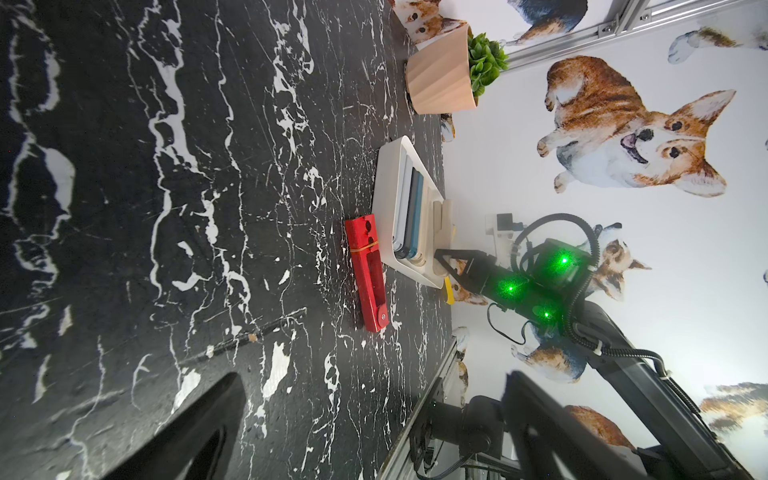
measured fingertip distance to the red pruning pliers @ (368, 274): 24.3 centimeters
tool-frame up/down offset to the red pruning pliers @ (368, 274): 10.7 centimeters down
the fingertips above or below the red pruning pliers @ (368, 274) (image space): below
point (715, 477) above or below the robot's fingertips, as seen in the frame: below
